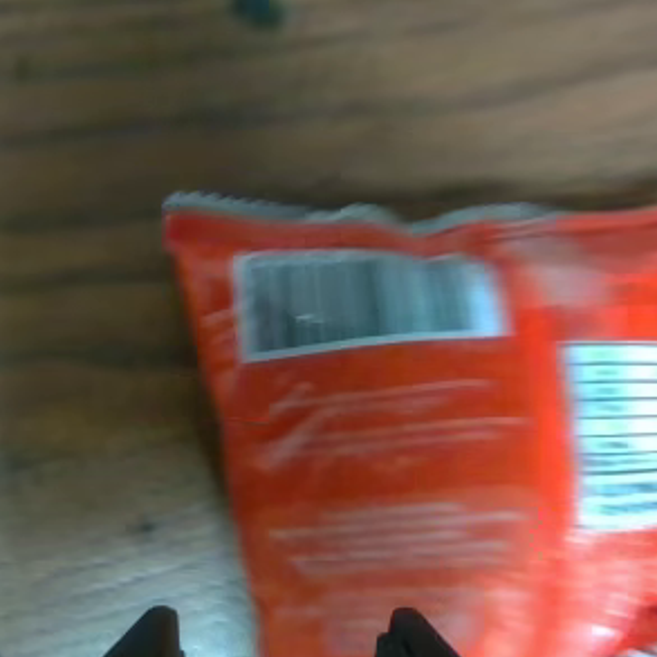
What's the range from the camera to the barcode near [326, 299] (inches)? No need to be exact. The depth is 5 inches.
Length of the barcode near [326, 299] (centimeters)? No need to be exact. Around 4 centimeters long.
